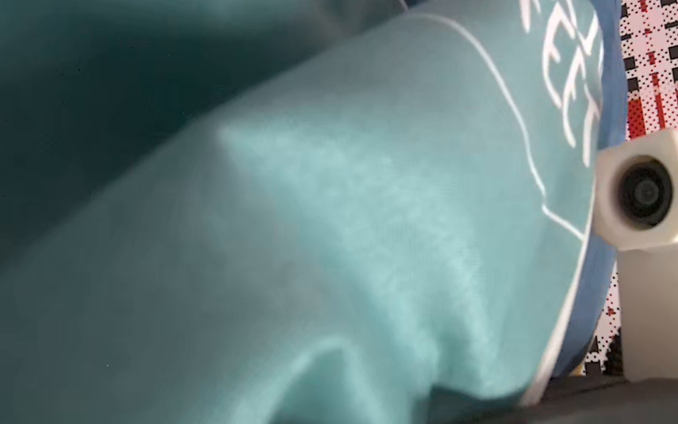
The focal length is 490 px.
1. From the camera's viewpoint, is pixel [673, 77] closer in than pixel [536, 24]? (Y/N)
N.
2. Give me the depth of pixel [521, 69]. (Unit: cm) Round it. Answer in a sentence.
That's 9 centimetres.
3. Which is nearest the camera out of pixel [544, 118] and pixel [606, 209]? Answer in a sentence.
Pixel [544, 118] sits closer.
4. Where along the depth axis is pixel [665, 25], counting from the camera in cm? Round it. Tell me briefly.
60 centimetres from the camera.
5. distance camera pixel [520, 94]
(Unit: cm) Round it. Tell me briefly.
Looks like 9 centimetres.
